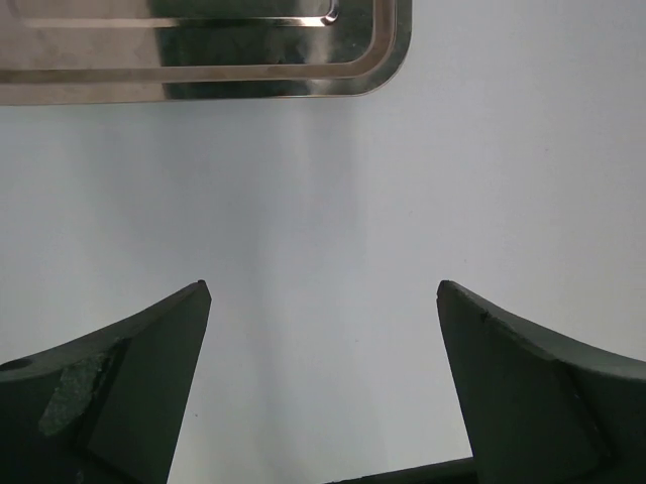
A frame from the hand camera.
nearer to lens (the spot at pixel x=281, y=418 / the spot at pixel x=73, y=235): The spot at pixel x=73, y=235.
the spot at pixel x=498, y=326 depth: 10.1 centimeters.
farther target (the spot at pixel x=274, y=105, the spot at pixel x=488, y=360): The spot at pixel x=274, y=105.
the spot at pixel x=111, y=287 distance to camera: 25.1 centimeters.
